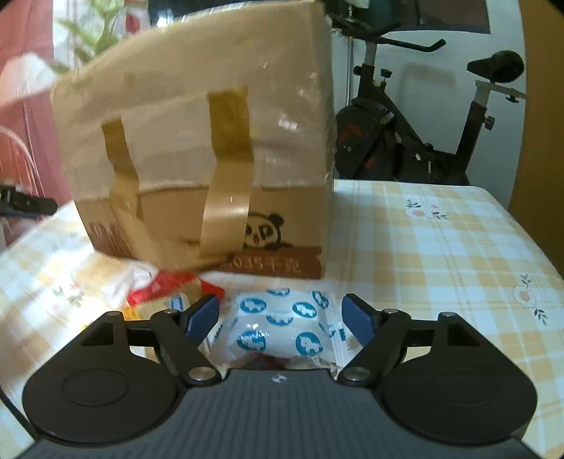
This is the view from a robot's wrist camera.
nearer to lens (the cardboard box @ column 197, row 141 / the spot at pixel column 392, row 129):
The cardboard box @ column 197, row 141
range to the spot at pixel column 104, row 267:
23.3cm
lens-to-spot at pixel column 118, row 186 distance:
19.9cm
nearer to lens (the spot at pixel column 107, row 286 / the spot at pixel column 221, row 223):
The spot at pixel column 221, row 223
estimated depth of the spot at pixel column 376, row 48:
92.2cm
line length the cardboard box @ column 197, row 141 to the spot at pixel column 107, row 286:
15.8cm
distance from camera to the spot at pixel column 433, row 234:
25.8cm
